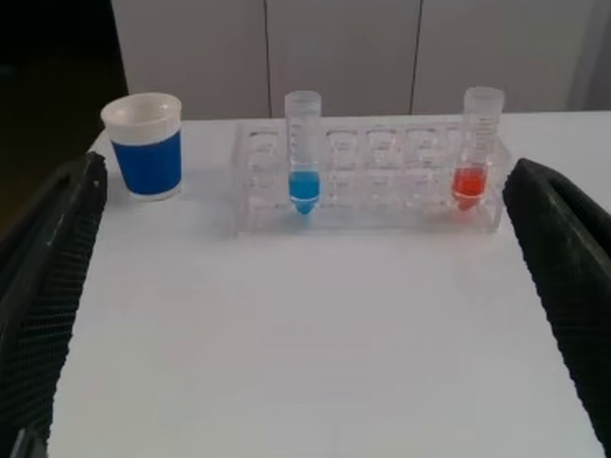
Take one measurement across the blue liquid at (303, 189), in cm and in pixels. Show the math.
Real span: about 3.8 cm
Edges: (303, 172), (303, 213)
Apparent span = 213 - 172 = 41 px
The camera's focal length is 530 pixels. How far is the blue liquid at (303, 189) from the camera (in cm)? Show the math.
Distance = focal length * real span / apparent span = 530 * 3.8 / 41 = 49.1 cm
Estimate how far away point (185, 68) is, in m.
1.357
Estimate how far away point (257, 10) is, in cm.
138.6
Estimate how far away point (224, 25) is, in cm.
135.8
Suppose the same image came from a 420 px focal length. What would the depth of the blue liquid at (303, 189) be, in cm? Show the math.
Distance = focal length * real span / apparent span = 420 * 3.8 / 41 = 38.9 cm
